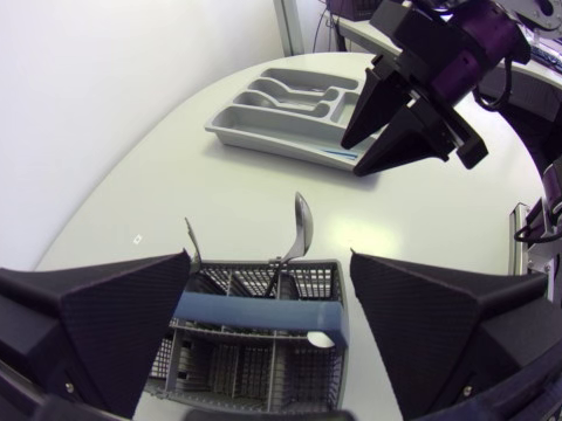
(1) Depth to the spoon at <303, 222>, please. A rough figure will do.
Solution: 20cm
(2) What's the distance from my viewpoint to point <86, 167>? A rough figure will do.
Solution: 54cm
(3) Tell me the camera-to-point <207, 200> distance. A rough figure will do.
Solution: 48cm
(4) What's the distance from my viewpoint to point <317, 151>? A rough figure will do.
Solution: 44cm
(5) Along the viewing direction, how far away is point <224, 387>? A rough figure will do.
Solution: 28cm
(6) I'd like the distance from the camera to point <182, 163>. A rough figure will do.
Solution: 55cm
